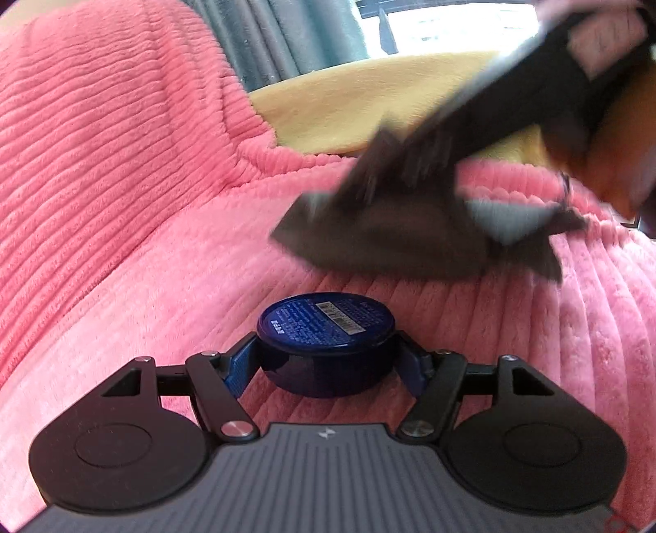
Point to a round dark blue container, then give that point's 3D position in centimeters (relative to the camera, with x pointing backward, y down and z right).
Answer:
(326, 329), at (-12.4, 2.5, -0.1)

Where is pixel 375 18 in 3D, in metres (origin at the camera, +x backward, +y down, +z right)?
(-1.536, -1.682, 0.309)

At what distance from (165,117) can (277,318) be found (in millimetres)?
398

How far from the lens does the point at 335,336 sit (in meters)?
0.118

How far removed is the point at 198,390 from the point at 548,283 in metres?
0.186

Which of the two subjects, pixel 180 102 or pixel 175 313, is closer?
pixel 175 313

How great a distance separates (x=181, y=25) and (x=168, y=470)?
574 millimetres

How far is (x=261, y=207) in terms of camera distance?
1.169 feet

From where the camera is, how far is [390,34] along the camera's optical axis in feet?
5.081

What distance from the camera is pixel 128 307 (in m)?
0.240

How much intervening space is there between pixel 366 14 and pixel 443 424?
231.6 cm

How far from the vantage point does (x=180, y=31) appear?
0.338 m

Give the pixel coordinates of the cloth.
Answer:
(389, 238)

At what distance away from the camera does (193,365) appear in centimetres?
9.1

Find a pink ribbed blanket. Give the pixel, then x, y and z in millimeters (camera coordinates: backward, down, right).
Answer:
[123,183], at (-314, -106, -261)

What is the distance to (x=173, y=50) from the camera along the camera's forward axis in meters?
0.335

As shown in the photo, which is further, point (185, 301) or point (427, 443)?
point (185, 301)

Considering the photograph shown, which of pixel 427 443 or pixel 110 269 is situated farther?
pixel 110 269

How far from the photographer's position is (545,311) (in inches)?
5.33

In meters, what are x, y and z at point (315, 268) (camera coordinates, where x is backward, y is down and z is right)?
(-0.219, 0.000, -0.010)
